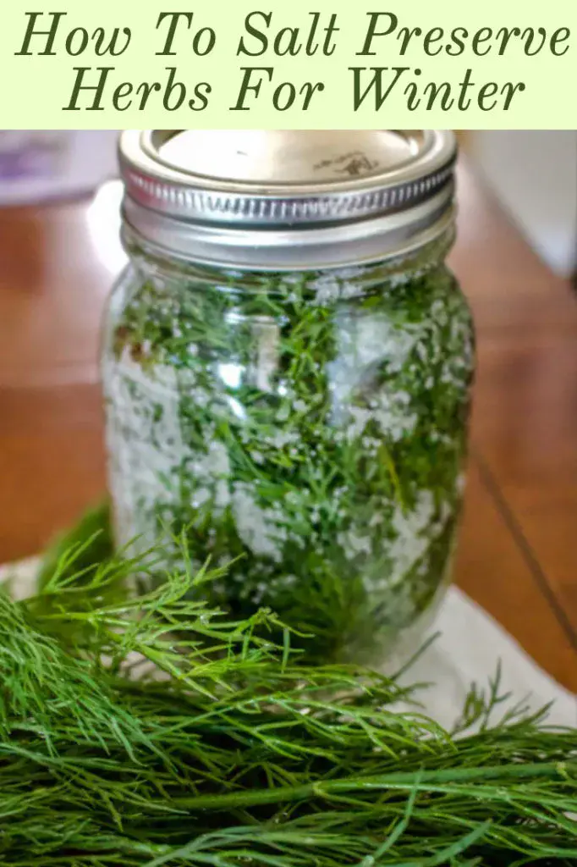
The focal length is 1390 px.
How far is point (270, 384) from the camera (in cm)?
30.2
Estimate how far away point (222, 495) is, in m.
0.31
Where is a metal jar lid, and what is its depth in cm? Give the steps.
Position in the image: (288, 195)
Edges: (124, 195), (453, 192)
Span in pixels = √((453 − 124)² + (195 − 192)²) = 329 px
Actual span ≈ 6.9 cm
Depth = focal length × actual span ÷ span in pixels = 1390 × 6.9 ÷ 329 = 29.2 cm
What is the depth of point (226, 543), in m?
0.32
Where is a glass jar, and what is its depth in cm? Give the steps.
Position in the image: (293, 408)
Edges: (224, 135), (354, 659)
Span in pixels = √((354 − 224)² + (659 − 135)²) = 540 px
Actual span ≈ 12.1 cm
Depth = focal length × actual span ÷ span in pixels = 1390 × 12.1 ÷ 540 = 31.1 cm
